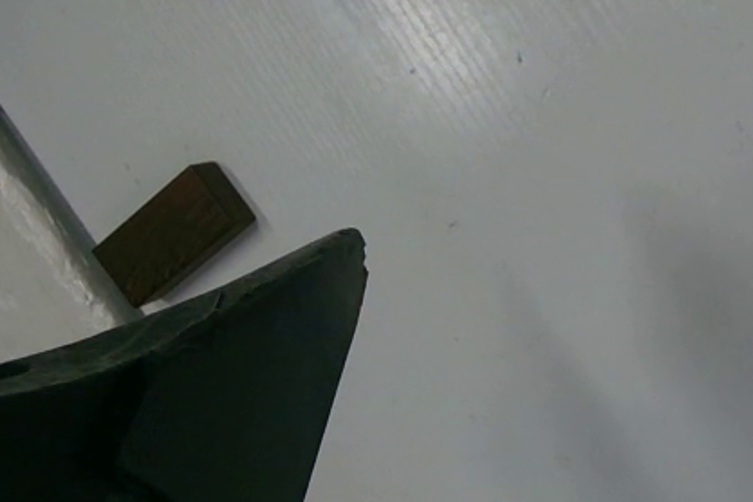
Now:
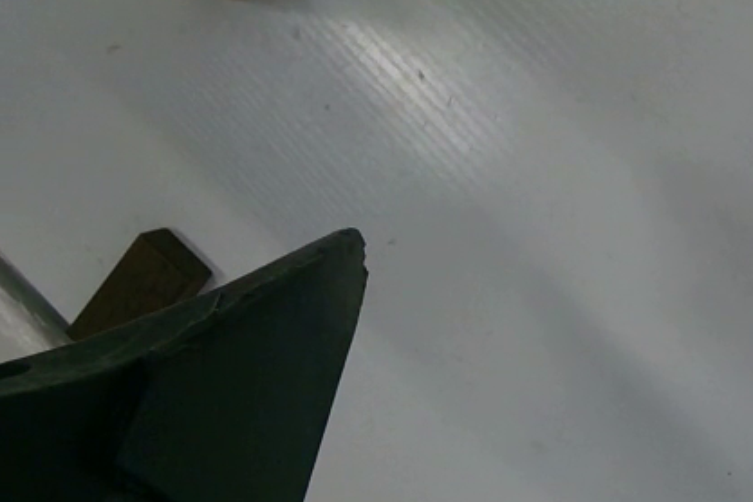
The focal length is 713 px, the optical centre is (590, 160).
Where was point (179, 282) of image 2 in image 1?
[222, 223]
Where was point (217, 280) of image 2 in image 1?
[260, 227]
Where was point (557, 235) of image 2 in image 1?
[629, 252]
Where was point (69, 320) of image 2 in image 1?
[96, 240]
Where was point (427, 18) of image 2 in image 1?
[537, 1]
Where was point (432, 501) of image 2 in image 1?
[443, 491]
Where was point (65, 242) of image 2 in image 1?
[104, 155]
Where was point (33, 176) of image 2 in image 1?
[81, 79]
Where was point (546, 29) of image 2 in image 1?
[663, 39]
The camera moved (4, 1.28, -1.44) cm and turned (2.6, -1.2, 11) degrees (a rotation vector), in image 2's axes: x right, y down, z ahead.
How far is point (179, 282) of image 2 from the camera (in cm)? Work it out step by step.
Match in image 1: (222, 223)
Lens distortion: small
Corrected for the turn = (222, 223) rotated by (-2.6, 1.2, -11) degrees = (260, 322)
Parallax in x = 260 - 179 = 81 px
Pixels from centre = 260 - 590 = -330 px
Depth = (focal length * move right - pixels from centre * move ahead) / parallax = (713 * 4 - (-330) * (-1.44)) / 81 = (2852 - 475.2) / 81 = 2376.8 / 81 = 29.3 cm
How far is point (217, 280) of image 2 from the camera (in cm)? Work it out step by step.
Match in image 1: (260, 227)
Lens distortion: small
Corrected for the turn = (260, 227) rotated by (-2.6, 1.2, -11) degrees = (297, 319)
Parallax in x = 297 - 217 = 80 px
Pixels from centre = 297 - 590 = -293 px
Depth = (focal length * move right - pixels from centre * move ahead) / parallax = (713 * 4 - (-293) * (-1.44)) / 80 = (2852 - 421.92) / 80 = 2430.08 / 80 = 30.4 cm
